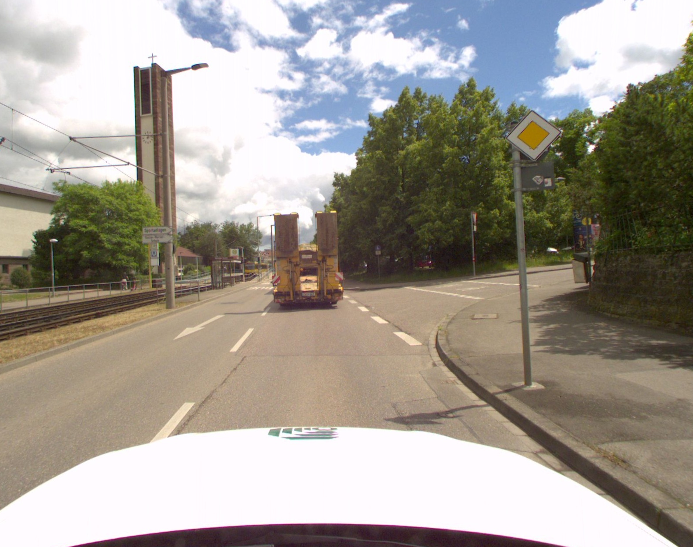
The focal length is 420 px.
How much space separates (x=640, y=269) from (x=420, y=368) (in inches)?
213

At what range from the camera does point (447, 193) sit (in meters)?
28.4

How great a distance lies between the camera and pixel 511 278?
21662mm

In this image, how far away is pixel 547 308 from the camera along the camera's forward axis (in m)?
11.0

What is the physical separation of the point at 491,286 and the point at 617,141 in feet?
36.0

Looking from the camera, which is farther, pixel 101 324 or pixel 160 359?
pixel 101 324

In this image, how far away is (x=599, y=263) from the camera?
11.0 m

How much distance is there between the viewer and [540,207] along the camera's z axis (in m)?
33.3

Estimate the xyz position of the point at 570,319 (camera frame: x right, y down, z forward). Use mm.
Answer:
(4474, 928, 9252)

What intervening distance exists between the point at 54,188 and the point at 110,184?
5065 millimetres

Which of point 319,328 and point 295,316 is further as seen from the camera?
point 295,316

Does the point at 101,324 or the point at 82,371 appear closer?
the point at 82,371

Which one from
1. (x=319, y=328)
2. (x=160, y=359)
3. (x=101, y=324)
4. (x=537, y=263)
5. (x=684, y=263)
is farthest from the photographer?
(x=537, y=263)

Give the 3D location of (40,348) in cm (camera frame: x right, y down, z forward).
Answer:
(-596, 145, 763)

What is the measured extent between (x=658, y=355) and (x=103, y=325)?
12.2m

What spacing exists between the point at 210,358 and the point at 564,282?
1384 cm

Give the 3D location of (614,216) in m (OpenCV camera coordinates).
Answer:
(5.83, -1.25, 10.14)

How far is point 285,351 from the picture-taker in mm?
7695

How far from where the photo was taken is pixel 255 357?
7213 millimetres

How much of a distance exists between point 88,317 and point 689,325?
54.4ft

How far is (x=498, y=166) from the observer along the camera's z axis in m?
27.4

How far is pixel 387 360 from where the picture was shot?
7.05 metres

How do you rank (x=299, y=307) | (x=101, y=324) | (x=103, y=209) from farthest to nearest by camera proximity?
1. (x=103, y=209)
2. (x=299, y=307)
3. (x=101, y=324)
